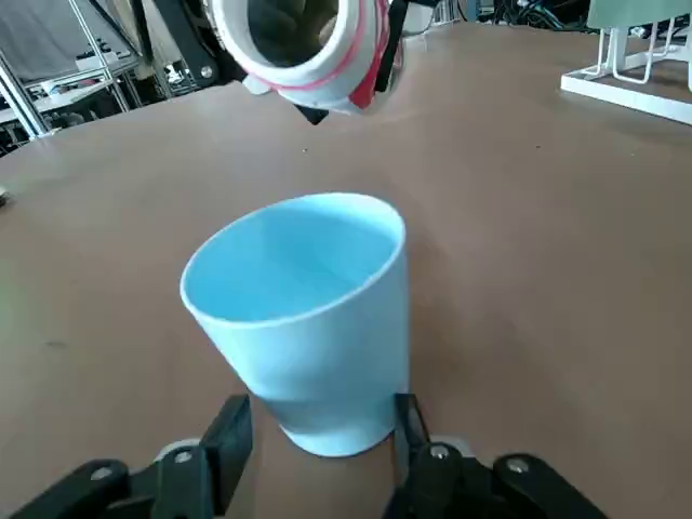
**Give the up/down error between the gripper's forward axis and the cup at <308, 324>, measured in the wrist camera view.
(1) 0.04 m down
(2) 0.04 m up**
(2)

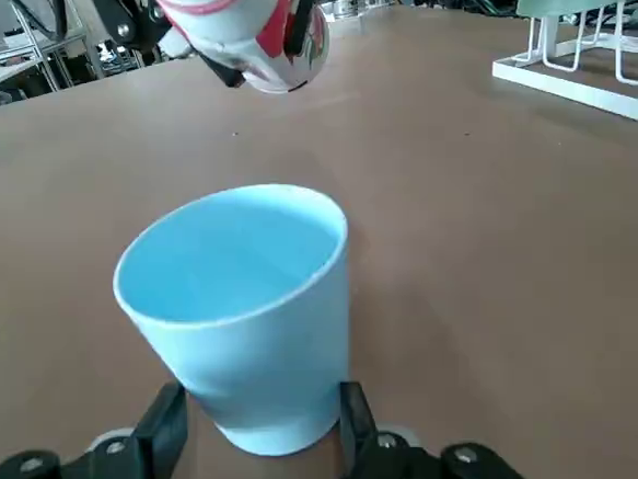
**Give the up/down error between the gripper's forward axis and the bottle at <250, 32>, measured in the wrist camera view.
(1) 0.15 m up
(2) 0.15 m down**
(1)

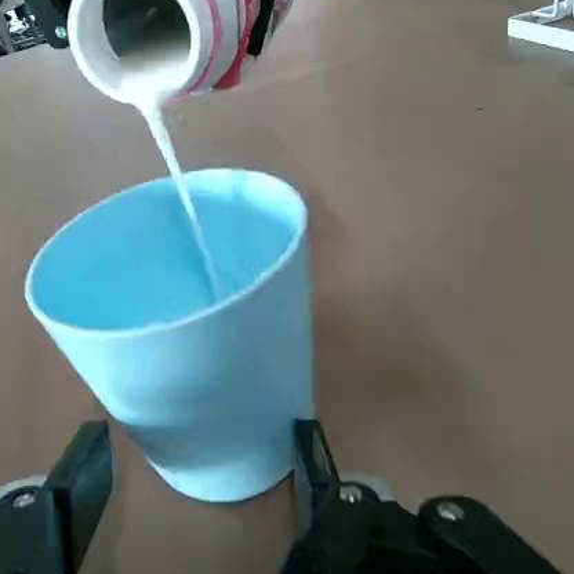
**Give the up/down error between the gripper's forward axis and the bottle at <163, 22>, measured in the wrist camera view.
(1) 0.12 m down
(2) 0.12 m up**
(2)

